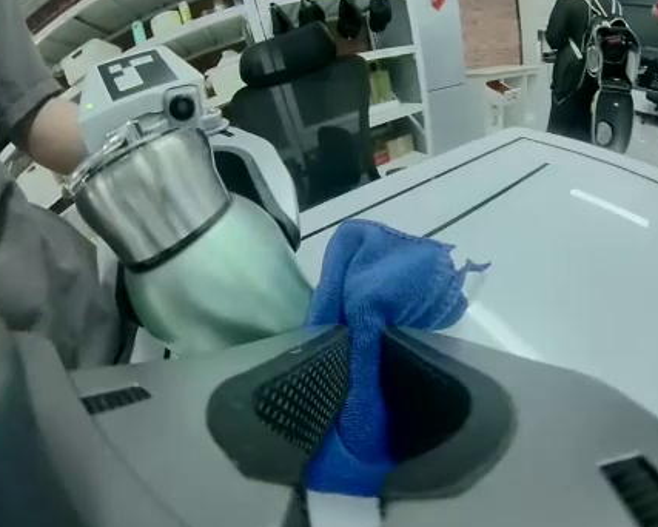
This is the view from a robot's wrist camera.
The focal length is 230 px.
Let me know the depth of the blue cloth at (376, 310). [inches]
4.1 inches from the camera.
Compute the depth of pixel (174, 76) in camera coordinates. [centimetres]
I'd say 12.7 centimetres.
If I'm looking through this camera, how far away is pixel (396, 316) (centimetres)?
Pixel (396, 316) sits about 10.4 centimetres away.
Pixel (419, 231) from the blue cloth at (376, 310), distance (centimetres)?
My estimate is 11.2 centimetres.
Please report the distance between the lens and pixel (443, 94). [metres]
About 1.359 metres.
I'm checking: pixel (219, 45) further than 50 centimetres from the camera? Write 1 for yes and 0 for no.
1
